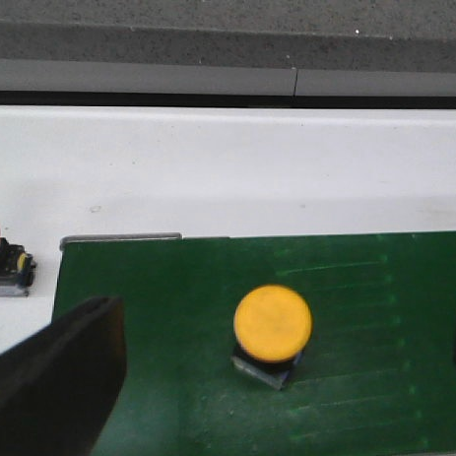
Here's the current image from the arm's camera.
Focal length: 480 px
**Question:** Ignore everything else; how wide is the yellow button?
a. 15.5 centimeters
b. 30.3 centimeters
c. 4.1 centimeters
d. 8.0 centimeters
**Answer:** c

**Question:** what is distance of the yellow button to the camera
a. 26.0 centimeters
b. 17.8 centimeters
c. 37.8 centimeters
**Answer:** a

